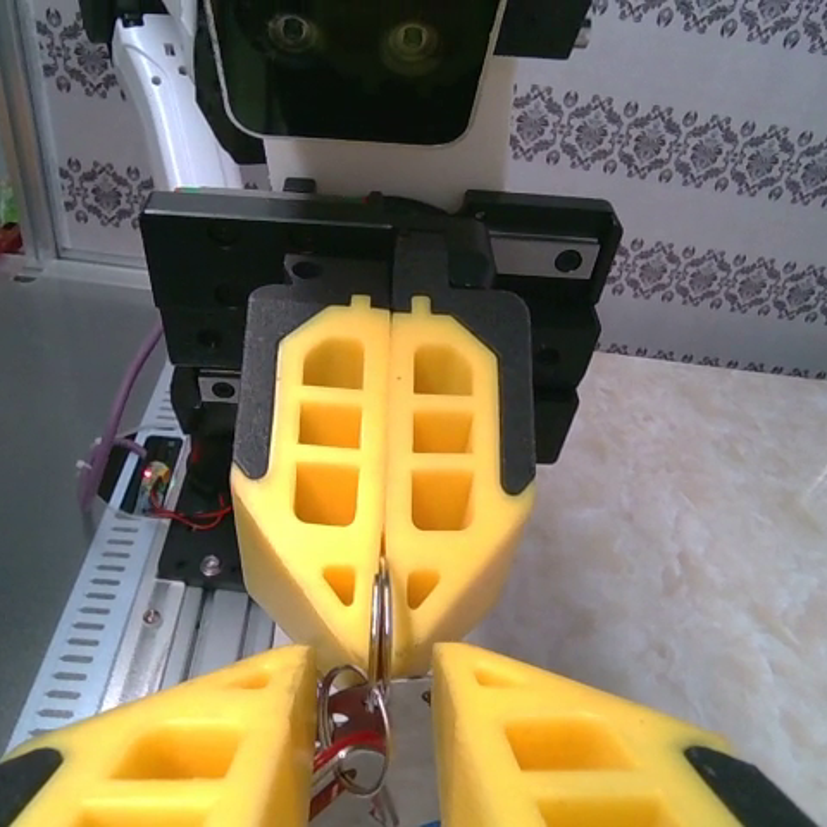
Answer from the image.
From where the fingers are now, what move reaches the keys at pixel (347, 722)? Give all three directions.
Left 5 millimeters, down 17 millimeters, forward 6 millimeters

